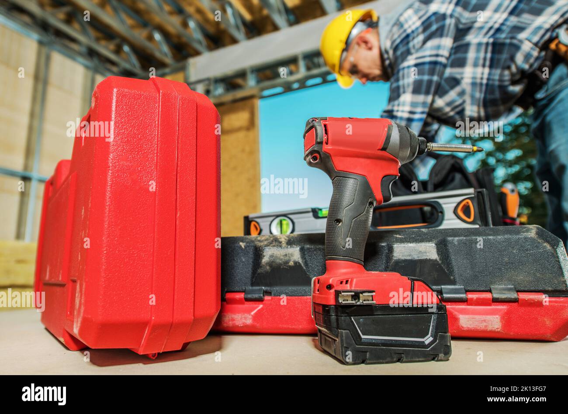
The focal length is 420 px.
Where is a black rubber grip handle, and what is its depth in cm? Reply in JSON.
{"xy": [348, 219], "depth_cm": 38.7}
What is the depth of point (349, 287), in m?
0.36
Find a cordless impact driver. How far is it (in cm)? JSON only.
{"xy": [346, 283], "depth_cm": 36.0}
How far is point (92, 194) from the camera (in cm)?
33.7
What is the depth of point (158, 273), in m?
0.34
